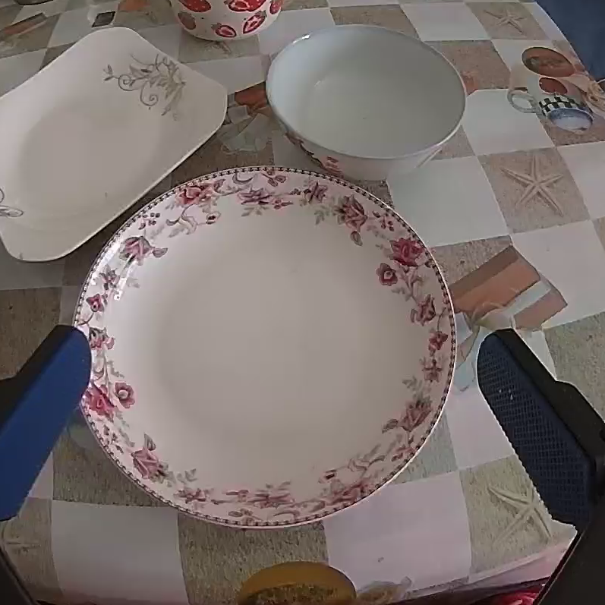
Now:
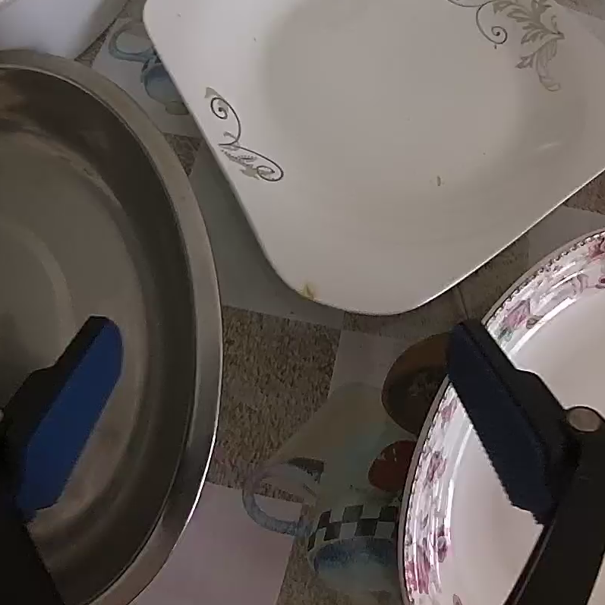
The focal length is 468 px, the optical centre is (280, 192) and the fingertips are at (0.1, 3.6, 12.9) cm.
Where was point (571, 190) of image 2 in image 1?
[165, 172]
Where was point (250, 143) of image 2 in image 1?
[8, 202]
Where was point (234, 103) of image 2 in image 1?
[0, 185]
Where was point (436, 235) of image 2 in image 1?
[93, 220]
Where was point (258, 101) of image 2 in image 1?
[17, 180]
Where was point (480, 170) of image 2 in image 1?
[130, 181]
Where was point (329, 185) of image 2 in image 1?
[49, 213]
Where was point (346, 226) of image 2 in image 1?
[50, 228]
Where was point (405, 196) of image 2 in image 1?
[87, 207]
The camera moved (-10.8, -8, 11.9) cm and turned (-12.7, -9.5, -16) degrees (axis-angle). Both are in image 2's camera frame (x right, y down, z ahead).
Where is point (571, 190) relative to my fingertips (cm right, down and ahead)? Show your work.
In image 1: (165, 172)
Lens distortion: too large to triangulate
Depth ≈ 13.7 cm
Right of the camera ≈ 9.9 cm
Down from the camera ≈ -0.1 cm
From the fingertips = (right, down, depth) - fingertips = (9.9, -0.1, 13.7) - (0.1, 3.6, 12.9) = (9.8, -3.7, 0.8) cm
Between the fingers? no
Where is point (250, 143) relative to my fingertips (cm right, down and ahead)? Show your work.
In image 1: (8, 202)
Lens distortion: too large to triangulate
Depth ≈ 16.4 cm
Right of the camera = (x - centre x) * depth / focal length = (250 - 280) * 16.4 / 468 = -1.1 cm
Down from the camera = (y - centre y) * depth / focal length = (143 - 192) * 16.4 / 468 = -1.7 cm
From the fingertips = (right, down, depth) - fingertips = (-1.1, -1.7, 16.4) - (0.1, 3.6, 12.9) = (-1.2, -5.3, 3.5) cm
Between the fingers? no
